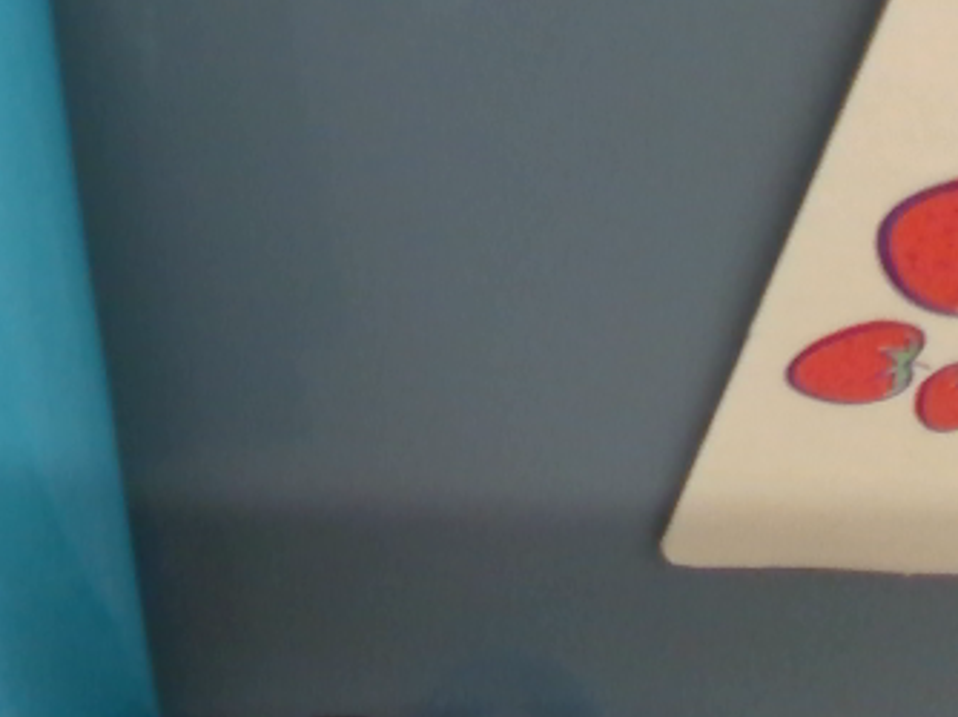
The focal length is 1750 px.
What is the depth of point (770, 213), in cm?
13.9
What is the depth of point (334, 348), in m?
0.145
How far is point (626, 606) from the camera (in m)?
0.169
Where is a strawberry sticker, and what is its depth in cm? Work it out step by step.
Pixel: (859, 365)
Edge pixels: (793, 362), (913, 362)
Apparent size = 913 - 793 = 120 px
True size ~ 1.0 cm
Distance from the camera = focal length * true size / apparent size = 1750 * 1.0 / 120 = 14.6 cm
